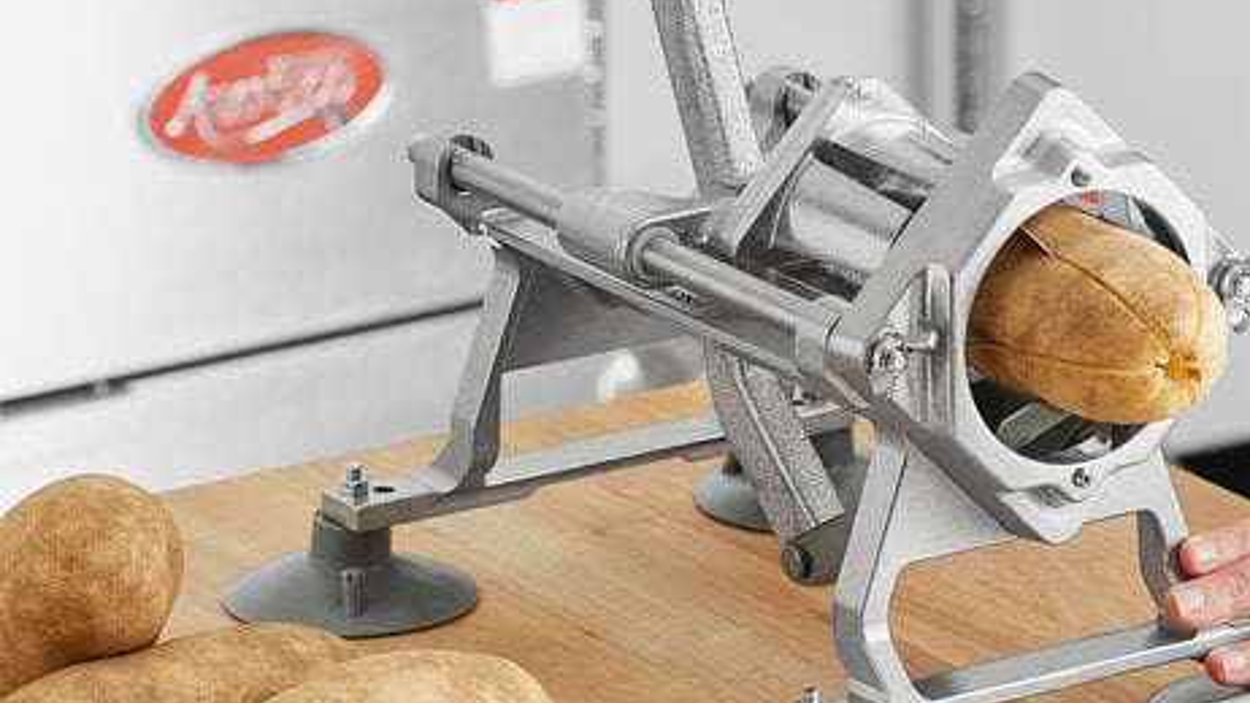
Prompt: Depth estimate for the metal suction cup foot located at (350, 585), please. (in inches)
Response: 58.8 in

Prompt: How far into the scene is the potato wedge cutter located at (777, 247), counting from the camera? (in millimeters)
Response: 1394 mm

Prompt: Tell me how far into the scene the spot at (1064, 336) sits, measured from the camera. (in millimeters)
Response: 1325 mm

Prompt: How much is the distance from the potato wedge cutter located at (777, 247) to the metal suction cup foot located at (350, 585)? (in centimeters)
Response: 18.6 cm

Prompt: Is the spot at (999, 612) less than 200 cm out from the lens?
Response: yep

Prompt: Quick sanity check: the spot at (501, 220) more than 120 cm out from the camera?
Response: yep

